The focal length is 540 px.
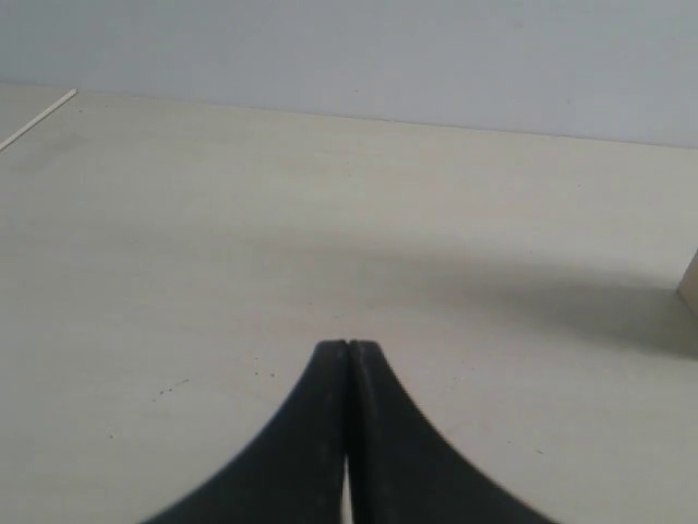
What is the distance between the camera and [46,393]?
31.2 centimetres

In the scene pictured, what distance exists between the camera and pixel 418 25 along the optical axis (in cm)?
60.4

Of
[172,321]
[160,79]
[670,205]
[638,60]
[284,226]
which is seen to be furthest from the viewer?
[160,79]

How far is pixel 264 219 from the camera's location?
47.2 cm

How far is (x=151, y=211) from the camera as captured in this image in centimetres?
47.0

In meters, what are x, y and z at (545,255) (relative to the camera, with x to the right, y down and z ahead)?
(0.169, 0.016, 0.457)

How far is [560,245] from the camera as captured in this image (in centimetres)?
47.1

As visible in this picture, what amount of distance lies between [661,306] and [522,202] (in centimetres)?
15.8

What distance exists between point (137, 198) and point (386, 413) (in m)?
0.448

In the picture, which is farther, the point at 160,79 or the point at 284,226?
the point at 160,79

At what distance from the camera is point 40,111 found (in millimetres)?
614

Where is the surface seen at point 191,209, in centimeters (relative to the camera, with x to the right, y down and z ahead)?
(-13.8, -2.5, 47.6)

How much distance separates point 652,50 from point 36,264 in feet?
2.121

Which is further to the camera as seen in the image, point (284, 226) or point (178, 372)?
point (284, 226)

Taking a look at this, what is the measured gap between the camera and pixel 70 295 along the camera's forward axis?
14.89 inches

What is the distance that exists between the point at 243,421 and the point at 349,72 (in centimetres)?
45.4

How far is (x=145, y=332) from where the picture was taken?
35.5cm

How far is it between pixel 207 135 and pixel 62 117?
16.5 cm

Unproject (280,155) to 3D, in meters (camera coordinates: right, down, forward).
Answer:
(-0.071, -0.088, 0.574)

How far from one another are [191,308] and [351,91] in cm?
37.7

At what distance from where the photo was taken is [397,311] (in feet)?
1.272

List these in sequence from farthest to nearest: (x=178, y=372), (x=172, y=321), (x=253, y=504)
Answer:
(x=172, y=321), (x=178, y=372), (x=253, y=504)

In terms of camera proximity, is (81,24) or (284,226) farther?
(81,24)
